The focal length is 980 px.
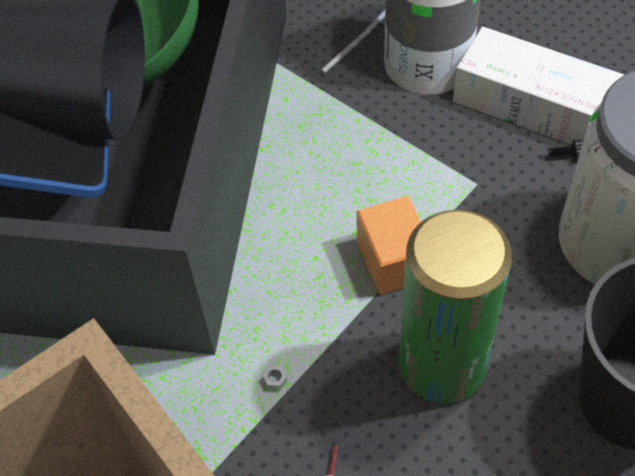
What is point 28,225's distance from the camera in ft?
1.734

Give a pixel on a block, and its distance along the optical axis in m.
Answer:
(386, 240), 0.613 m

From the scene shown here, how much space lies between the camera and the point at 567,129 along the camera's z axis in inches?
26.98

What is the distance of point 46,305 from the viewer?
23.17 inches

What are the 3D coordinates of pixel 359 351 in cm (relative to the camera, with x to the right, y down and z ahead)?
(2.6, 7.1, 61.3)

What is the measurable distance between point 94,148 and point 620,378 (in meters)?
0.324

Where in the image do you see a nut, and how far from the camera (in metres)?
(275,371), 0.603 metres

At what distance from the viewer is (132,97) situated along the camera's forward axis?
63.2 cm

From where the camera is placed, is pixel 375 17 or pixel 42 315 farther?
pixel 375 17

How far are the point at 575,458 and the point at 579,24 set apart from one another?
0.354 meters

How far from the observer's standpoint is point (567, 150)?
682mm

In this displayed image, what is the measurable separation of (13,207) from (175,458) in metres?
0.384

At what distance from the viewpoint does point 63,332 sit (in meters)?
0.616

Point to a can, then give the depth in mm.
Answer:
(452,303), 487 mm

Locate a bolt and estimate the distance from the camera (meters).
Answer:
(567,150), 0.682 meters

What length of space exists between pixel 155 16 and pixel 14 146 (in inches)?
7.55

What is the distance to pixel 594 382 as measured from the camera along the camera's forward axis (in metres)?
0.530

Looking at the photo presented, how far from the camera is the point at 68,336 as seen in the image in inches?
14.81

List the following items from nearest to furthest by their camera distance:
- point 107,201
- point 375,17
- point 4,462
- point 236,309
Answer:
point 4,462 → point 236,309 → point 107,201 → point 375,17

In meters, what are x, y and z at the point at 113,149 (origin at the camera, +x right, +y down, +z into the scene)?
(-0.146, -0.064, 0.706)

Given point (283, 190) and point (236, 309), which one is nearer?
point (236, 309)
